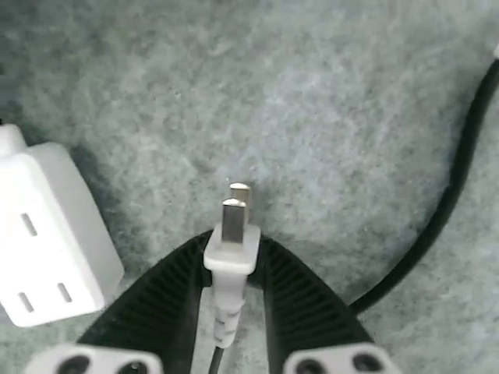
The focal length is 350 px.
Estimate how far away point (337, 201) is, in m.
0.115
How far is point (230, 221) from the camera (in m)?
0.105
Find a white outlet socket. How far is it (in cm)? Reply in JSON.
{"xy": [48, 234], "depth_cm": 9.3}
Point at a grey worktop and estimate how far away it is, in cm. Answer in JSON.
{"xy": [351, 93], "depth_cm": 10.1}
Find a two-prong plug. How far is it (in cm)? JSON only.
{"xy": [234, 226], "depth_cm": 10.5}
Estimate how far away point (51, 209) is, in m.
0.092
